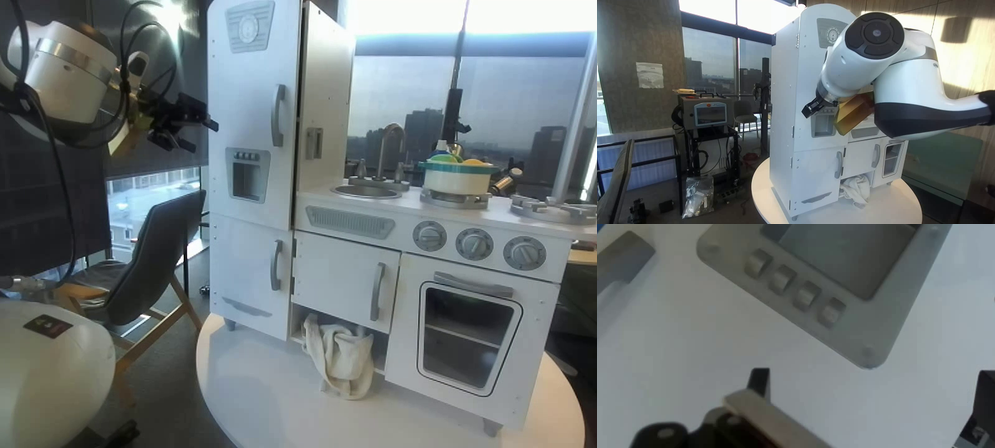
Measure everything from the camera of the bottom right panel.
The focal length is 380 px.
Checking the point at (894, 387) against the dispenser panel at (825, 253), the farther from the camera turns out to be the dispenser panel at (825, 253).
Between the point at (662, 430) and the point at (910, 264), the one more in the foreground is the point at (662, 430).
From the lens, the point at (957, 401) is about 230 mm away.
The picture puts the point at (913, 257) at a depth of 240 mm.
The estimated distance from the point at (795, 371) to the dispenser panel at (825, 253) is 91 mm.
